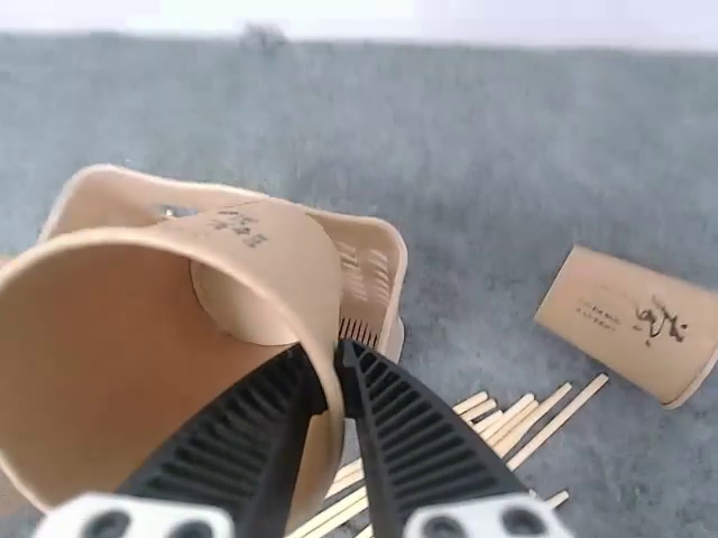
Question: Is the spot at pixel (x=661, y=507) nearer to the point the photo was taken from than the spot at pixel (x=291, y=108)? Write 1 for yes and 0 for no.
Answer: 1

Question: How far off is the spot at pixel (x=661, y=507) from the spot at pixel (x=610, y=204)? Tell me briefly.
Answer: Around 18.9 centimeters, point to point.

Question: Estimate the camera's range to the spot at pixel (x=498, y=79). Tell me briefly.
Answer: Around 38.5 centimeters.

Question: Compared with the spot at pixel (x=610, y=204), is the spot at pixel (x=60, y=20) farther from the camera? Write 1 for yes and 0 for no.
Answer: 1

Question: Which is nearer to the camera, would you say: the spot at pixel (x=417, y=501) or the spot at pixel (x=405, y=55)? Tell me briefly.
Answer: It's the spot at pixel (x=417, y=501).

